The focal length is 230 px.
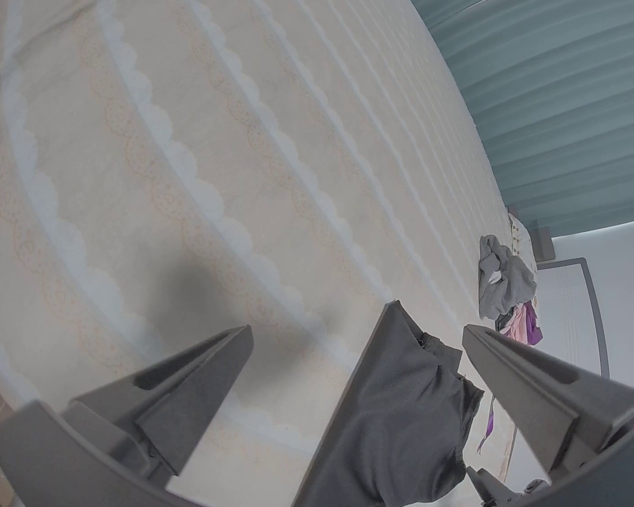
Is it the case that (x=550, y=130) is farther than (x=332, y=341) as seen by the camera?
Yes

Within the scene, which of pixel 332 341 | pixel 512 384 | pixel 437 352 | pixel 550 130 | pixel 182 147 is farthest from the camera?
pixel 550 130

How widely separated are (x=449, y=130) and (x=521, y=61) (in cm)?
104.8

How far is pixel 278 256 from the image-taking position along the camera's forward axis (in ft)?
0.538

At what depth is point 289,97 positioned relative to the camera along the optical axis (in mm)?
179

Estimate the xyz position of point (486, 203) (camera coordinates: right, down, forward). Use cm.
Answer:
(58.4, -16.0, 65.4)

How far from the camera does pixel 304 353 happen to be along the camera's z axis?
0.168 m

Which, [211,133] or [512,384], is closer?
[512,384]

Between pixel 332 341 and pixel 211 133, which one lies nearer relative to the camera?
pixel 211 133

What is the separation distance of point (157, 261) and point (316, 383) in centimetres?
13.6

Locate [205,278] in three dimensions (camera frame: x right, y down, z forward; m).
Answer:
(-0.065, 0.016, 0.132)

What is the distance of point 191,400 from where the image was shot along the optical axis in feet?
0.204

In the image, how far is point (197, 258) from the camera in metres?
0.130

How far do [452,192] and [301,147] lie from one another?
372 mm

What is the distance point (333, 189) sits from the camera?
0.202 m

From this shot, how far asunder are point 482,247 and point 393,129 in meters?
0.418

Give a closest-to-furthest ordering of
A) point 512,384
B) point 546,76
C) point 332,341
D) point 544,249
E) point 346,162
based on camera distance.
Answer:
point 512,384, point 332,341, point 346,162, point 546,76, point 544,249

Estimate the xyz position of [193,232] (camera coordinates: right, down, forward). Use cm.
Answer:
(-7.2, -1.0, 13.0)

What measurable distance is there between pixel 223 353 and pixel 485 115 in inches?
64.65

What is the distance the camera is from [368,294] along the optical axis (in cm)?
21.7

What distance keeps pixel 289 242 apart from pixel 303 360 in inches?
3.42

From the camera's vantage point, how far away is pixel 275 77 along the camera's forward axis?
170 millimetres

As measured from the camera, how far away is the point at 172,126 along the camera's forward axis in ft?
0.398
